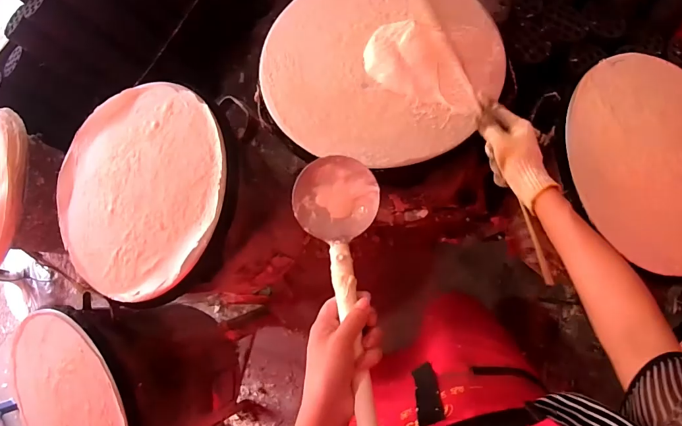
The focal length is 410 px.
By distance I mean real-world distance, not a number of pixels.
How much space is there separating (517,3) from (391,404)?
74.4cm

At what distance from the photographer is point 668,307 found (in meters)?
0.58

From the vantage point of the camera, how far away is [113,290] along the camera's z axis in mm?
607

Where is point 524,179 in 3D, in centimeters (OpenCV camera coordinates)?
(20.9, -3.9, 43.2)

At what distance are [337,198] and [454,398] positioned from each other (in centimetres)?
27.2

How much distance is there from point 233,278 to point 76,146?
421 millimetres

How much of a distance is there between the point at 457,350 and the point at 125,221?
0.57m

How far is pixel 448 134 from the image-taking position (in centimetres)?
54.4

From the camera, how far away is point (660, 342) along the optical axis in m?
0.28

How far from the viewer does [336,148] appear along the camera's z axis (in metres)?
0.56

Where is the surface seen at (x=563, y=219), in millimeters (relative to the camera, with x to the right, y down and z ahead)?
(241, 7, 394)

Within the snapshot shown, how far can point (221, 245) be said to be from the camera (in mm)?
619

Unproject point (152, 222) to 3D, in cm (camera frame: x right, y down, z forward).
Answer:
(-30.6, 1.4, 60.6)

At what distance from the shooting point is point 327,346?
13.76 inches

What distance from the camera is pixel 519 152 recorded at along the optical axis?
44.4cm

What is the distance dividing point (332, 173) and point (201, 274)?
293 millimetres

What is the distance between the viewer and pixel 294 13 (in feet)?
2.07
